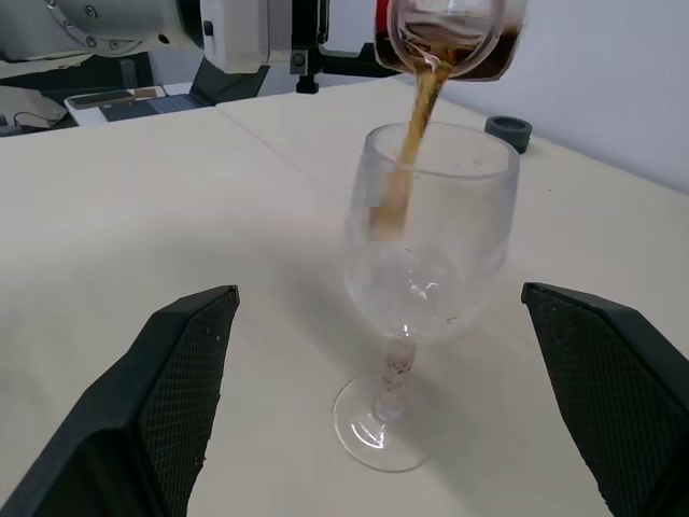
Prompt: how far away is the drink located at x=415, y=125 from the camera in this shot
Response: 18.6 centimeters.

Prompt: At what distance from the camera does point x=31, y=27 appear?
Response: 22.7 centimeters.

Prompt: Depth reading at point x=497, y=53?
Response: 17.6 centimeters.

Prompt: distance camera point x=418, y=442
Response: 25.9 centimeters.

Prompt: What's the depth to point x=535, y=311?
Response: 10.0 centimeters.

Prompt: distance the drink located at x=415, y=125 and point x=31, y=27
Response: 21.3 centimeters.

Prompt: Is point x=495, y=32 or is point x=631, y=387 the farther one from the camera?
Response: Point x=495, y=32.

